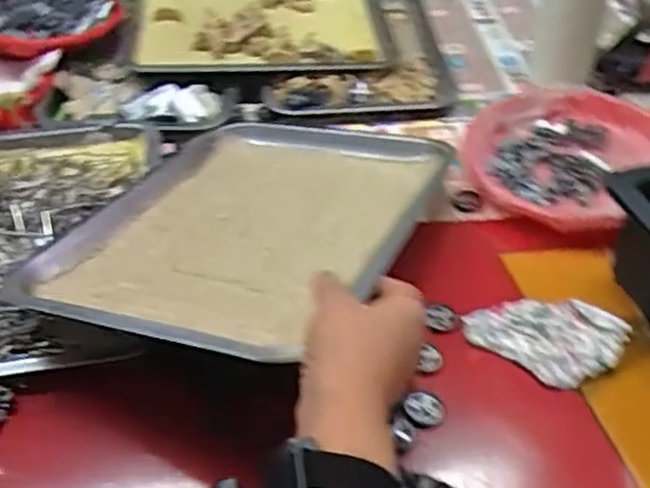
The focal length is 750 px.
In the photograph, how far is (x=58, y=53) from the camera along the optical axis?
2.810 feet

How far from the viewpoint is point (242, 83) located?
839 mm

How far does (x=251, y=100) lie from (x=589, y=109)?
1.202 feet

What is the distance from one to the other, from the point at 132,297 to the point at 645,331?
39.4cm

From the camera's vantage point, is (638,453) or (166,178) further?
(166,178)

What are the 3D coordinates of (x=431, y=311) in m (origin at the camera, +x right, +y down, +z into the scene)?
(0.084, 0.053, 0.589)

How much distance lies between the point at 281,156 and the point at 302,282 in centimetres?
24.3

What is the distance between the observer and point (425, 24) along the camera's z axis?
101.6 cm

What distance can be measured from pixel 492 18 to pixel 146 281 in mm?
682

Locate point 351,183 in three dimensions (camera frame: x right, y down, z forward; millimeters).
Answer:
(24, -54, 676)

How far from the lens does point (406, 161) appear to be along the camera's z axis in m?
0.71

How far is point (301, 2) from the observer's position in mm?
1002

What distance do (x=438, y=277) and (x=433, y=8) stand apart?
490 millimetres

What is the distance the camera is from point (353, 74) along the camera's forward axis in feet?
2.74

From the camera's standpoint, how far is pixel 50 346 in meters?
0.56

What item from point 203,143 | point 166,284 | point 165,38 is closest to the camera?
point 166,284

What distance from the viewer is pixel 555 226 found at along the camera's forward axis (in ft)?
2.17

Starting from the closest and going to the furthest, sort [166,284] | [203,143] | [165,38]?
[166,284]
[203,143]
[165,38]

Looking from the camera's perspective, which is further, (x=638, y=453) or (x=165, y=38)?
(x=165, y=38)

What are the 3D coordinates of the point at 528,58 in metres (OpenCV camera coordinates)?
(0.255, -0.233, 0.935)

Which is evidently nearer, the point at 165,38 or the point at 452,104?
the point at 452,104

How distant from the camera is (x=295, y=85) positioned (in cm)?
83.4

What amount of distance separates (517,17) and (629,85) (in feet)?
0.77
